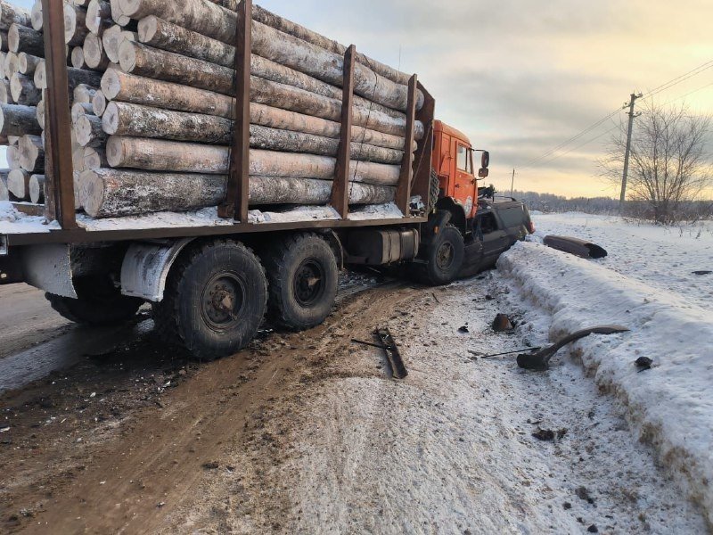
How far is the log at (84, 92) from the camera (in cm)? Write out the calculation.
Opposite edges: (72, 92), (95, 92)
Physical size ~ 19.5 cm
Apparent size = 95 - 72 = 23 px
Focal length ~ 450 px
Distance = focal length * physical size / apparent size = 450 * 19.5 / 23 = 381.5 cm
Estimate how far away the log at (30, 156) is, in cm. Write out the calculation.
Opposite edges: (31, 134), (31, 173)
Physical size ~ 35.1 cm
Apparent size = 173 - 134 = 39 px
Distance = focal length * physical size / apparent size = 450 * 35.1 / 39 = 405.0 cm
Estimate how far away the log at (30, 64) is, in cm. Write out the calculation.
Opposite edges: (17, 55), (40, 61)
Physical size ~ 21.2 cm
Apparent size = sqrt((40 - 17)**2 + (61 - 55)**2) = 24 px
Distance = focal length * physical size / apparent size = 450 * 21.2 / 24 = 397.5 cm
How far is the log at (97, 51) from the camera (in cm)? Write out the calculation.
Opposite edges: (89, 33), (101, 71)
Physical size ~ 34.9 cm
Apparent size = sqrt((101 - 89)**2 + (71 - 33)**2) = 40 px
Distance = focal length * physical size / apparent size = 450 * 34.9 / 40 = 392.6 cm
